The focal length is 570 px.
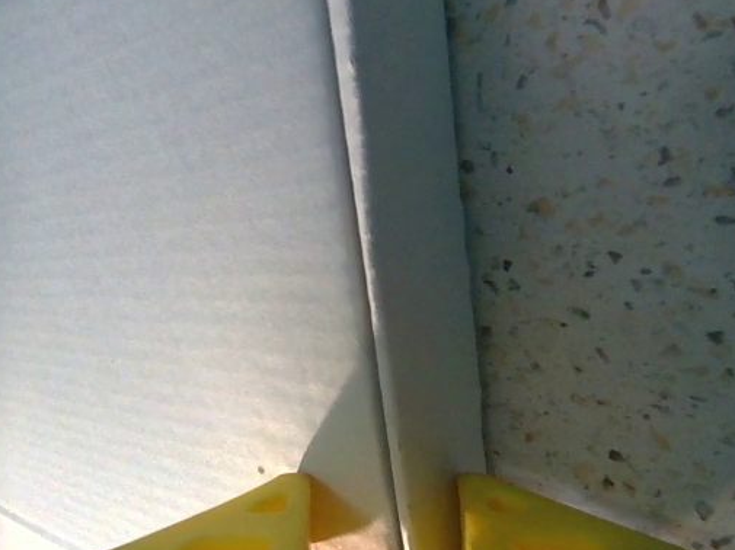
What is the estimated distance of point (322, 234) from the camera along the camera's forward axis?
87mm

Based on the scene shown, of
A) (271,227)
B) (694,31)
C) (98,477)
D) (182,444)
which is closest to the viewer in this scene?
(694,31)

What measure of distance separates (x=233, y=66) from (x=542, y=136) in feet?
0.16

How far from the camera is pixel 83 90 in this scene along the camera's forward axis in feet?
0.39

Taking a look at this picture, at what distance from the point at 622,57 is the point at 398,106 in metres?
0.03

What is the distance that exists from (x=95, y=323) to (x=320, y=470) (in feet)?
0.23

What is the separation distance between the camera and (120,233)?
0.12m

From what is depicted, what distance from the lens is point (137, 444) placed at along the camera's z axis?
12.9 cm

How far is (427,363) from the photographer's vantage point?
9.1cm

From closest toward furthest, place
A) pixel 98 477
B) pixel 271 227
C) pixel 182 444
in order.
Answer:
pixel 271 227, pixel 182 444, pixel 98 477

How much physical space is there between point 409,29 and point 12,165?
107 mm

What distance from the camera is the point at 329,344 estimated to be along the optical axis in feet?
0.29

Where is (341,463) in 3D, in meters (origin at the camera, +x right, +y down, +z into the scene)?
(-0.004, 0.030, 0.091)

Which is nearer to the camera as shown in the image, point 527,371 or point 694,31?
point 694,31

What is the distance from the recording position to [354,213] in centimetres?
8.3

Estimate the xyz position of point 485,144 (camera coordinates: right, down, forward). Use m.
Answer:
(0.019, -0.021, 0.092)

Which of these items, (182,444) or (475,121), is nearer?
(475,121)

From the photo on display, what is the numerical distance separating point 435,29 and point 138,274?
7.4cm

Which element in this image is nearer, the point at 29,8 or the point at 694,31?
the point at 694,31

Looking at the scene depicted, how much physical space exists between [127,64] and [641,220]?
94mm

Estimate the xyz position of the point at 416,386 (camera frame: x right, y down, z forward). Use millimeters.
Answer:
(8, 17, 89)

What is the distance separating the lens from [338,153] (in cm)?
8.3

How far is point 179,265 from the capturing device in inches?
4.28
